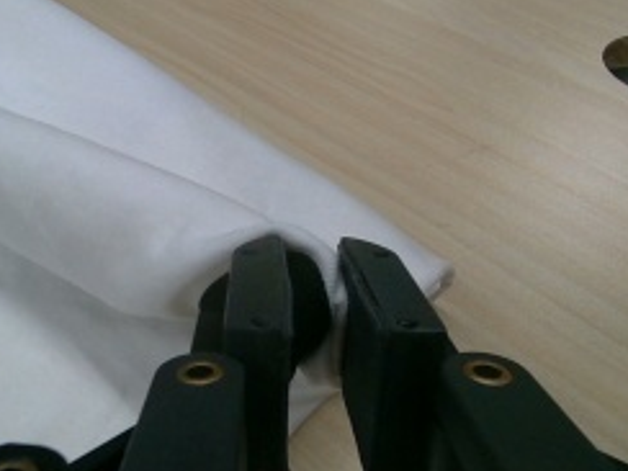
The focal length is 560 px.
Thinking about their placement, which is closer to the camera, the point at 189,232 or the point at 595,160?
the point at 189,232

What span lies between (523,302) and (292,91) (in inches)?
5.20

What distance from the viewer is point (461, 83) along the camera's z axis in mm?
255

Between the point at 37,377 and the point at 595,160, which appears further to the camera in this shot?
the point at 595,160

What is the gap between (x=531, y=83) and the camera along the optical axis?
256mm

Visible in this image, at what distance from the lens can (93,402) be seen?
0.511ft

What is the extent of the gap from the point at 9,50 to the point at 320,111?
127 mm

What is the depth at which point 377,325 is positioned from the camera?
3.07 inches

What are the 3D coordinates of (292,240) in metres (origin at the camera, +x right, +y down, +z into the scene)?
(-0.005, 0.001, 0.109)

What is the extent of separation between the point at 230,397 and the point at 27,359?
12.8 cm

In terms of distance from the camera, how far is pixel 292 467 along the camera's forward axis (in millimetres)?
147

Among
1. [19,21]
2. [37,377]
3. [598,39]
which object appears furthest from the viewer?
[598,39]

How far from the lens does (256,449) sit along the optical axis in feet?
0.24

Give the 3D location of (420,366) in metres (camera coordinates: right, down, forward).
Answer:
(0.014, 0.018, 0.077)

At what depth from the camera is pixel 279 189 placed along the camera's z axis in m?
0.18

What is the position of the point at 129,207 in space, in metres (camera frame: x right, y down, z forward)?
(-0.039, -0.006, 0.116)

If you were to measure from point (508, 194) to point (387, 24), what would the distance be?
12.1cm

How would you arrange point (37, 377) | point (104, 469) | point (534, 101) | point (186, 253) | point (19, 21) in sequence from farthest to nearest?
point (534, 101), point (19, 21), point (37, 377), point (186, 253), point (104, 469)

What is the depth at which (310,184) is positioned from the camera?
18.7cm

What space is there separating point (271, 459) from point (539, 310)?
13.2 cm

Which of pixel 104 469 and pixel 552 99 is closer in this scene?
pixel 104 469

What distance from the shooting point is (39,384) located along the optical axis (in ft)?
0.52

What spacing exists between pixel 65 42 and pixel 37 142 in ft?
0.29
